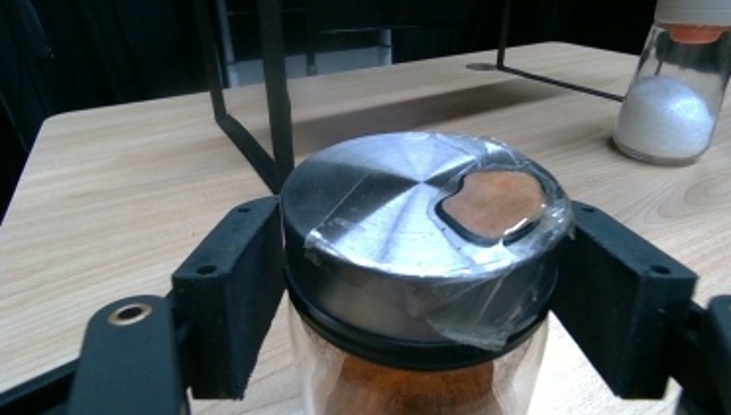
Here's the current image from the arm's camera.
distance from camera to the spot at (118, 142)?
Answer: 0.378 m
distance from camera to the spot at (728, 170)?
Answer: 0.279 m
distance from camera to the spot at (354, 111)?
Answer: 0.418 m
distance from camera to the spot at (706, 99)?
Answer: 0.279 m
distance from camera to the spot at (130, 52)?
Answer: 1.943 m
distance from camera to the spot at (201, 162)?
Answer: 0.336 m
